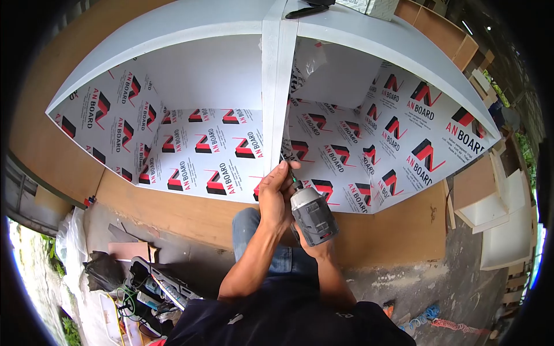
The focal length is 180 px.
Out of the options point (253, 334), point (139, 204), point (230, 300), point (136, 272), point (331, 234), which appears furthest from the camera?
point (139, 204)

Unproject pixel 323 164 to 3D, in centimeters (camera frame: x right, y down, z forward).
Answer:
(22.7, -9.5, 87.4)

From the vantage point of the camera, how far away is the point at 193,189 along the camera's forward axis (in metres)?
0.793

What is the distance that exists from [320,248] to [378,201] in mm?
555

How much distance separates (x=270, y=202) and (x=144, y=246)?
0.893 metres

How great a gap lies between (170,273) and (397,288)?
1265 millimetres

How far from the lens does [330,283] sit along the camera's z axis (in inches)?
13.88

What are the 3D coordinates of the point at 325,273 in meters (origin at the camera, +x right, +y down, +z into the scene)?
(0.108, 0.205, 0.357)

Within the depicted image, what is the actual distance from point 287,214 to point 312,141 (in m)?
0.675

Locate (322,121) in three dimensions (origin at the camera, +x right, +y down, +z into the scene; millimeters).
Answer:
(252, -353, 968)

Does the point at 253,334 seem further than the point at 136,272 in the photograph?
No

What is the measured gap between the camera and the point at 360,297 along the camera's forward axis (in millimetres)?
738

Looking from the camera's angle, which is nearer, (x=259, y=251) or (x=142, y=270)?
(x=259, y=251)

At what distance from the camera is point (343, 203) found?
2.633 ft

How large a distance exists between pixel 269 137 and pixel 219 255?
704 mm

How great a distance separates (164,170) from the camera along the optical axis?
2.681ft

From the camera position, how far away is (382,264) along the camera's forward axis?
80.6cm

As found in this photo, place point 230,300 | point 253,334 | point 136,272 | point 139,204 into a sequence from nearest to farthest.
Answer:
point 253,334, point 230,300, point 136,272, point 139,204

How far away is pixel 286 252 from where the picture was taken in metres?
0.600

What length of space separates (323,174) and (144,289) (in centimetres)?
102.4

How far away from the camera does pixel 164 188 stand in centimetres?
78.4

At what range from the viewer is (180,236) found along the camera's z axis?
31.93 inches

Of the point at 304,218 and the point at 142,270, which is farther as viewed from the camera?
the point at 142,270
